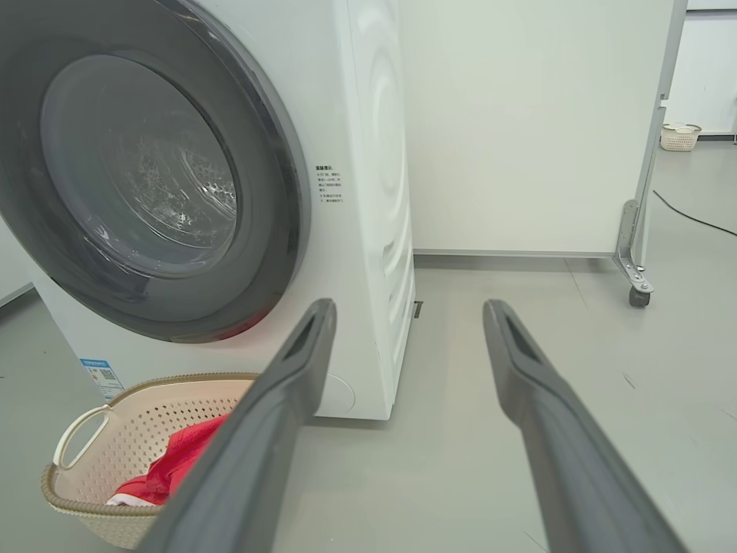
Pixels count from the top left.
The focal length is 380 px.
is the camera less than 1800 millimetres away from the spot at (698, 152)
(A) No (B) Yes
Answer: (A) No
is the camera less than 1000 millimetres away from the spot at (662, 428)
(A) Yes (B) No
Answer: (A) Yes
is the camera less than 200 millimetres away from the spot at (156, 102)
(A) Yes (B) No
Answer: (B) No
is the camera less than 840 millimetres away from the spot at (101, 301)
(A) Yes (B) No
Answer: (A) Yes
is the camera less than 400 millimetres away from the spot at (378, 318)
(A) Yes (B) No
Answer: (B) No
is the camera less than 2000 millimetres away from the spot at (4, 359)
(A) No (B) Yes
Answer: (B) Yes
